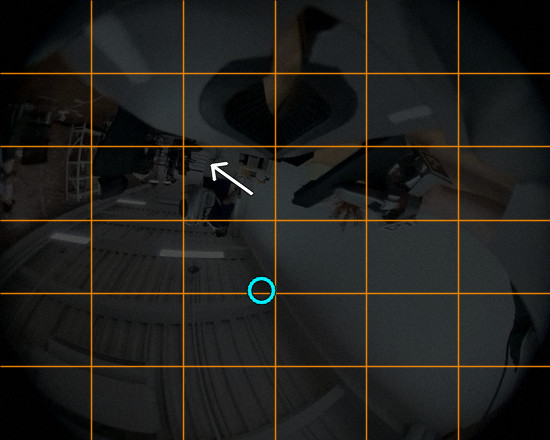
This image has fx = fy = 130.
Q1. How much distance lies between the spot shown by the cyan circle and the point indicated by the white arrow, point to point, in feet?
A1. The Euclidean distance from the spot shown by the cyan circle to the point indicated by the white arrow measures 8.3 ft.

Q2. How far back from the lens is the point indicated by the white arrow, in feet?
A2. The distance between the lens and the point indicated by the white arrow is 3.9 ft.

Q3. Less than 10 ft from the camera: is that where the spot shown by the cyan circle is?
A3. Yep

